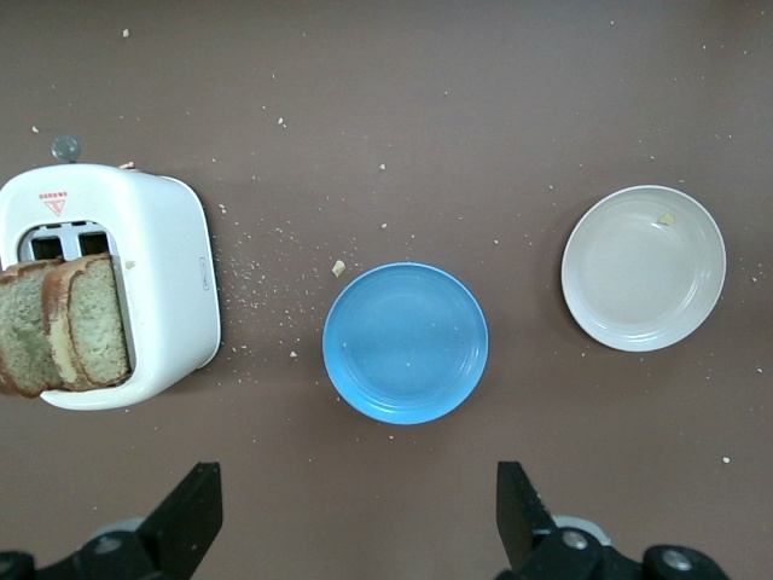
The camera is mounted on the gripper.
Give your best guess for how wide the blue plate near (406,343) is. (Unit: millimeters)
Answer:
199 millimeters.
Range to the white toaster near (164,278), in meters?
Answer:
0.437 meters.
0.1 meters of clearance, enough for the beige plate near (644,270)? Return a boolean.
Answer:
False
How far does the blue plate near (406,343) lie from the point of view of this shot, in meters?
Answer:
0.578 meters.
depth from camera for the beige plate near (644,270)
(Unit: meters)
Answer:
0.564 meters.
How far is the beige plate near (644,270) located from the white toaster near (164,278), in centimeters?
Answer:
53.5 centimeters.
